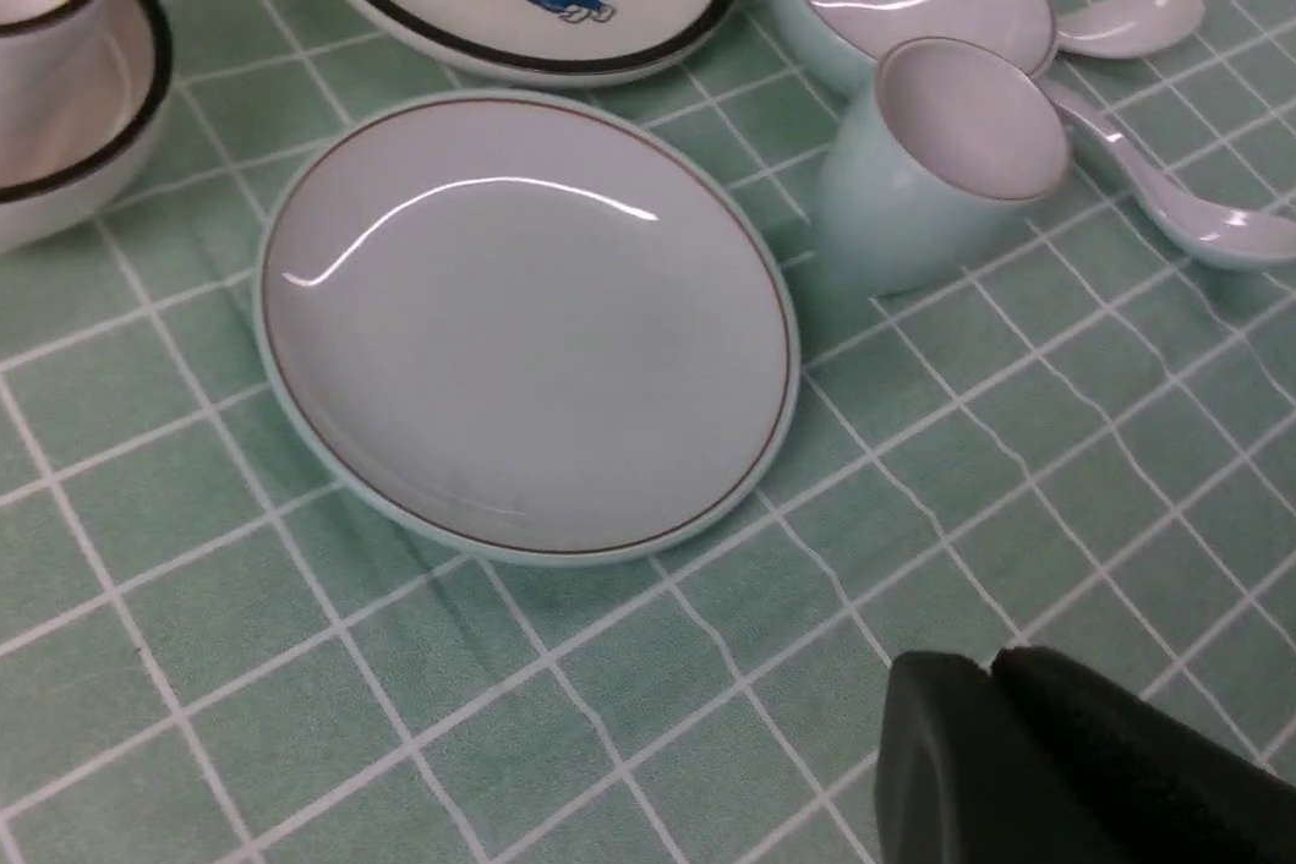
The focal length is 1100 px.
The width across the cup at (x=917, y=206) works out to 64 millimetres.
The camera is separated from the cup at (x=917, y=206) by 360 millimetres.
